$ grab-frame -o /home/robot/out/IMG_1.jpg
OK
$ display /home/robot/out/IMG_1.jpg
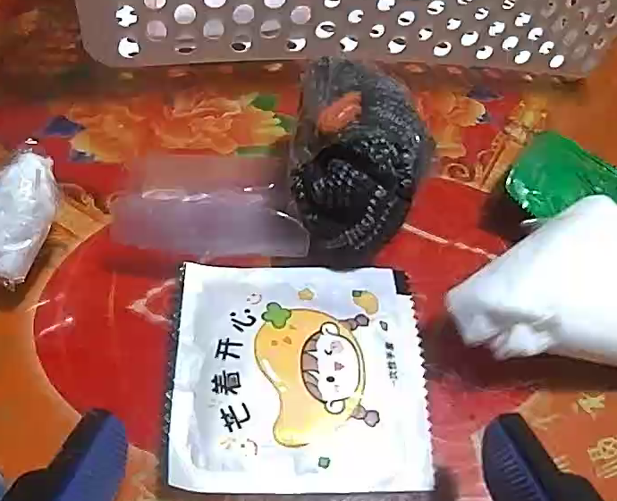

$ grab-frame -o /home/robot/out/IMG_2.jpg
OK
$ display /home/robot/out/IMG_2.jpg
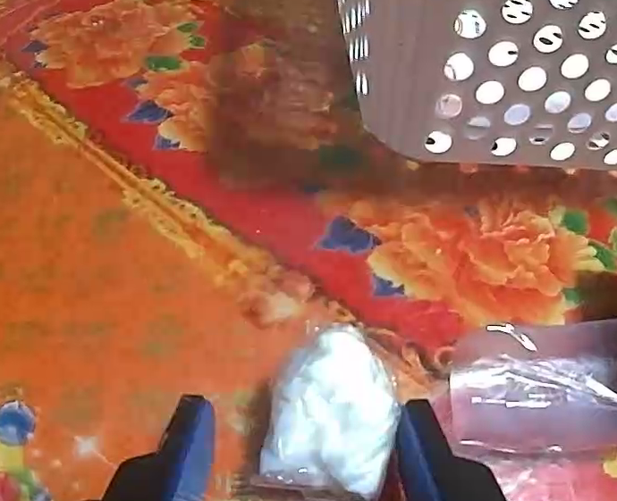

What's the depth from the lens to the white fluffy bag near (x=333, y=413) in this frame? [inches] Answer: 4.4 inches
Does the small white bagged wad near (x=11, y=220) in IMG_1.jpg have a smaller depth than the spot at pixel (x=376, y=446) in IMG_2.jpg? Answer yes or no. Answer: no
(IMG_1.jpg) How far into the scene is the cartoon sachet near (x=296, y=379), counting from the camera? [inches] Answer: 5.2 inches
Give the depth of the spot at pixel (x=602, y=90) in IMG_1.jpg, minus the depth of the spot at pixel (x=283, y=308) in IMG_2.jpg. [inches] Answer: 5.2 inches
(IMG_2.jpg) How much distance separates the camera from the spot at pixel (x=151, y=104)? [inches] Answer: 8.7 inches
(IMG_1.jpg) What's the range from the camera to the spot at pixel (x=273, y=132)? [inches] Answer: 8.4 inches
